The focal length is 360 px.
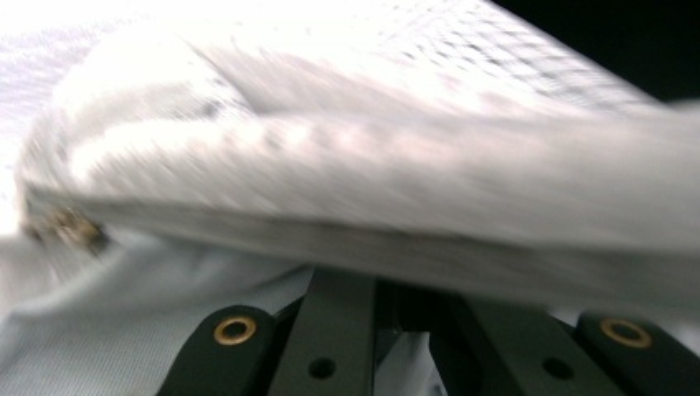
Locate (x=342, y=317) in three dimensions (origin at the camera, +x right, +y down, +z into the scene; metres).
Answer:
(-0.001, 0.020, 0.060)

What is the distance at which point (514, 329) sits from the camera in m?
0.056

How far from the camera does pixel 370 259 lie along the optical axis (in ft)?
0.267

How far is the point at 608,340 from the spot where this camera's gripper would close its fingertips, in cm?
6.7

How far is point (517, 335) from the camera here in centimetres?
5.5

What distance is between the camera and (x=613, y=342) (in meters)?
0.055

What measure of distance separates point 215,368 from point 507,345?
0.043 m

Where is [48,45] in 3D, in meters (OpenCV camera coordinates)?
(-0.138, -0.070, 0.163)

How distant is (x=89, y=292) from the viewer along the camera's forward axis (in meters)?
0.096

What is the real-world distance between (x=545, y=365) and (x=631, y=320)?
0.070 ft

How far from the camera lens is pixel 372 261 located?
0.081 m

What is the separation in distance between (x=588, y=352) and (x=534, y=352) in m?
0.012

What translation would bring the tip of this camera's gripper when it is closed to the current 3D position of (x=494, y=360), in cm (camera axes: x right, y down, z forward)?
(1.1, 2.2, -5.9)

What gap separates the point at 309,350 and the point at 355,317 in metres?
0.010

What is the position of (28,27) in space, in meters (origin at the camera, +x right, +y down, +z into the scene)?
(-0.147, -0.078, 0.163)

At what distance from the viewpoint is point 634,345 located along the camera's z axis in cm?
5.5

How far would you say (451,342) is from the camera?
2.70 inches

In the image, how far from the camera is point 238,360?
5.5cm
